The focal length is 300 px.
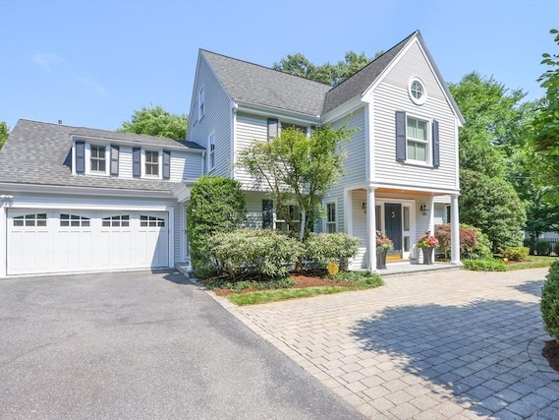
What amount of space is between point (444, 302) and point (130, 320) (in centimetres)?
667

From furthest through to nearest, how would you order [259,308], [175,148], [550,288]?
1. [175,148]
2. [259,308]
3. [550,288]

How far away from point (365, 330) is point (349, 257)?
15.6 feet

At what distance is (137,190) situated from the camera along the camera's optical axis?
11.7 m

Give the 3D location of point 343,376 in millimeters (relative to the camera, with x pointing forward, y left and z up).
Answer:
(3412, -736, -1911)

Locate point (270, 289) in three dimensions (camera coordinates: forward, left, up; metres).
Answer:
(7.86, 0.23, -2.10)

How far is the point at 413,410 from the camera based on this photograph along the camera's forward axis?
2.73 m

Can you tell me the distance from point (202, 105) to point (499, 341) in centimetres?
1404

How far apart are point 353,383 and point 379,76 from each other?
9974 millimetres

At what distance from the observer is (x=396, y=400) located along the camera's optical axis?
2901mm

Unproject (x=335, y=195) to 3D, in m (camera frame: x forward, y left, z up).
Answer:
(11.67, -2.21, 0.58)

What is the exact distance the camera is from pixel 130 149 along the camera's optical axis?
42.5 feet

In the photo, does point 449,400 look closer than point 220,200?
Yes

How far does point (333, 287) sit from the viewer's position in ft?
26.4

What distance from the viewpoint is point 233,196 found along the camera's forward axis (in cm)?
913

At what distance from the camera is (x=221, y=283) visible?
8.24 meters

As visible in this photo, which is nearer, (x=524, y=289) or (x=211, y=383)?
(x=211, y=383)

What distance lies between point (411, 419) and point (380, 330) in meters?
2.33

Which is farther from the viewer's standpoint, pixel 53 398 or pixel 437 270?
pixel 437 270

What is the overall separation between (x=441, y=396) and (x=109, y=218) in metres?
12.2

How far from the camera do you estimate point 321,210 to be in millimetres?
9352

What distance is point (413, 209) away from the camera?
1295 centimetres

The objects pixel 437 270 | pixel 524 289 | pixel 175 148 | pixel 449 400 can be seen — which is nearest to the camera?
pixel 449 400
